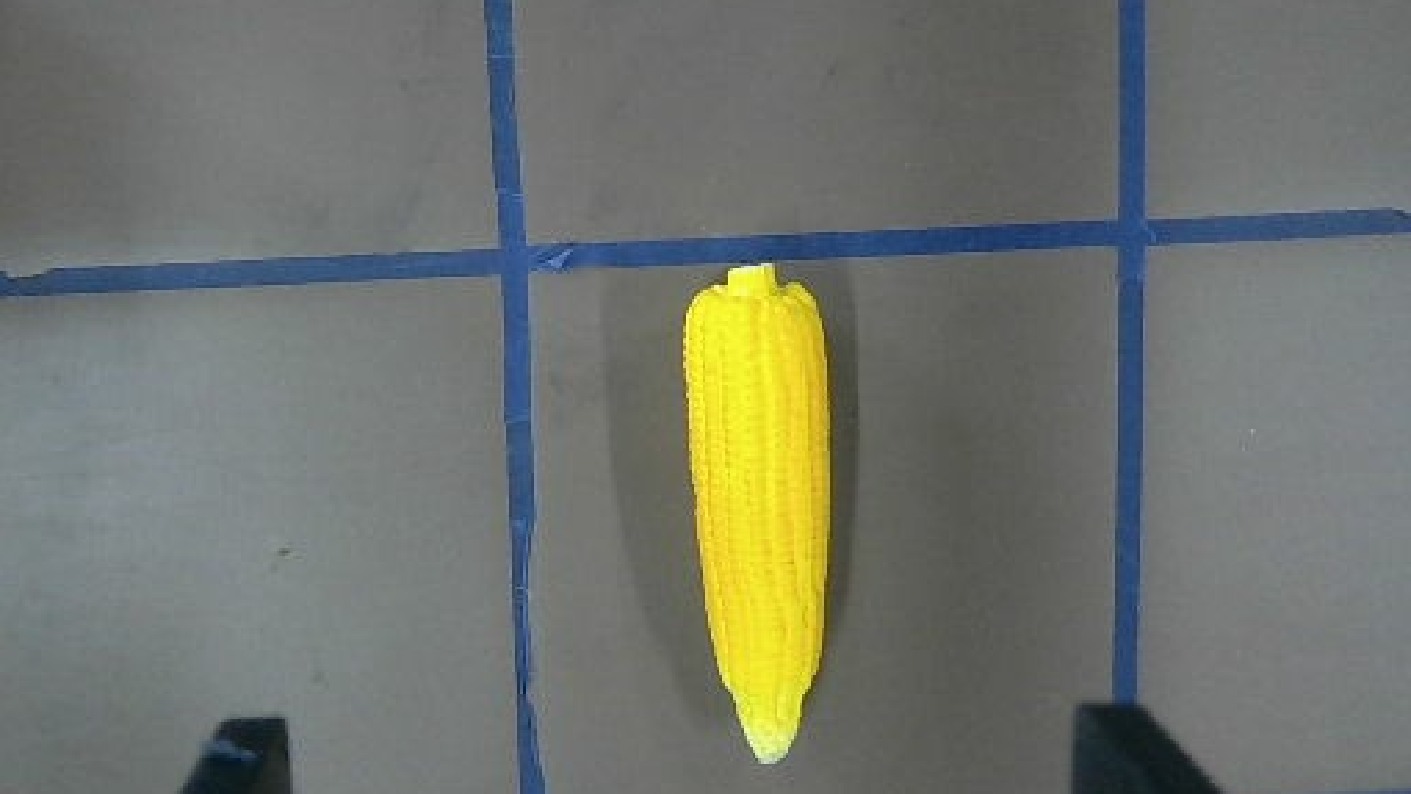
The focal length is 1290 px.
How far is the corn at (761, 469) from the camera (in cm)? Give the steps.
True size ≈ 18.7 cm
Endpoints: (749, 267), (780, 759)
Apparent size = √((780 - 749)² + (759 - 267)²) = 493 px
Depth = focal length × true size / apparent size = 1290 × 18.7 / 493 = 48.9 cm
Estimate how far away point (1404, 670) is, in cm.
51.2
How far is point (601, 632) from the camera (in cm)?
50.2
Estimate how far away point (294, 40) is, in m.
0.47
